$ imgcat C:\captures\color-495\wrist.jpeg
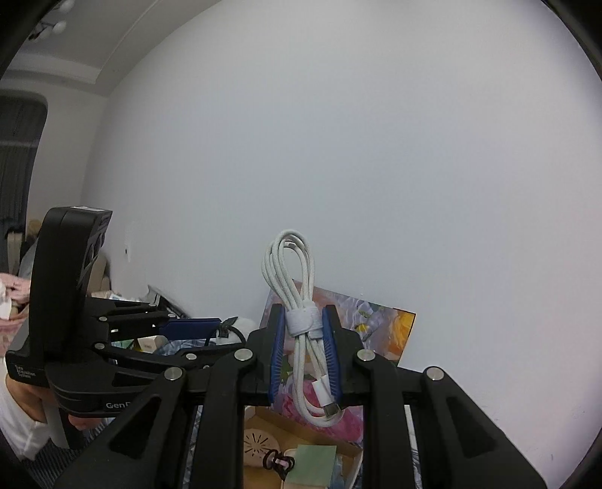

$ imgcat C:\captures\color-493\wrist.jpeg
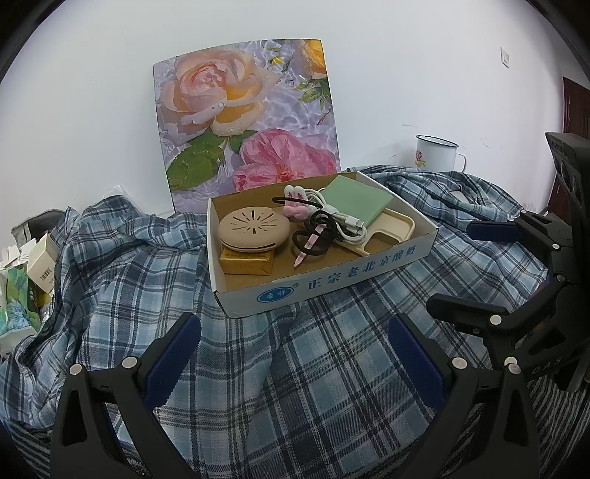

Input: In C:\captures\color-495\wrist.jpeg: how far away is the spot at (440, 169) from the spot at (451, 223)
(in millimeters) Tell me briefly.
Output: approx 104 millimeters
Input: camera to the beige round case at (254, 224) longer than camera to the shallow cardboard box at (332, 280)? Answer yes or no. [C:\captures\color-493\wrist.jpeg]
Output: Yes
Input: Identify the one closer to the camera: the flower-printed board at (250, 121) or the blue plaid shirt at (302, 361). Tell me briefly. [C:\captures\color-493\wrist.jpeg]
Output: I'd say the blue plaid shirt.
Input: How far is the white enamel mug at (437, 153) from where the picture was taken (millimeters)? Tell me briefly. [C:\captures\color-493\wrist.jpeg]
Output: Roughly 379 millimeters.
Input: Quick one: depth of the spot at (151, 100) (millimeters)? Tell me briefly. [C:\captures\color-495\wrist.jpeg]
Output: It's about 815 millimeters away.
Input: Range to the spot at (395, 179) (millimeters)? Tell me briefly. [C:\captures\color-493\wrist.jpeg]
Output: I'd say 346 millimeters.
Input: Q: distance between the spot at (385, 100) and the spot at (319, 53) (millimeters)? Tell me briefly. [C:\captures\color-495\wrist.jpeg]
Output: That's roughly 246 millimeters.
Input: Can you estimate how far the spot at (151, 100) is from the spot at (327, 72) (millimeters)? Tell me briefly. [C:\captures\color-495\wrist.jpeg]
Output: Straight line: 964 millimeters.
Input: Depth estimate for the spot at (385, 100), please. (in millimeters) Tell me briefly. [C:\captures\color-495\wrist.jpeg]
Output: About 396 millimeters from the camera.
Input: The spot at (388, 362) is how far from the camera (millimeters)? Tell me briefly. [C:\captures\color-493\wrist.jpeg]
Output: I'd estimate 150 millimeters.
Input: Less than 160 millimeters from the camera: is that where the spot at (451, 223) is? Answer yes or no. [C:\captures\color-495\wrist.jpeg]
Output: No
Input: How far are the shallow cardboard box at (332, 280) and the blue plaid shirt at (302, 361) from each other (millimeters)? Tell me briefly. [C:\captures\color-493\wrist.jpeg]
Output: That's roughly 75 millimeters.
